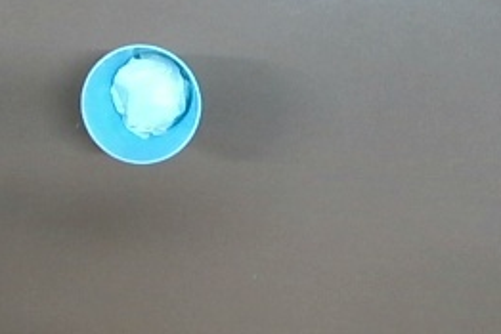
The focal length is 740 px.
The distance between the lens and the bright-inside blue cup @ (127, 147) is 520 mm.
A gripper closing on the bright-inside blue cup @ (127, 147) needs an opening of about 83 mm.
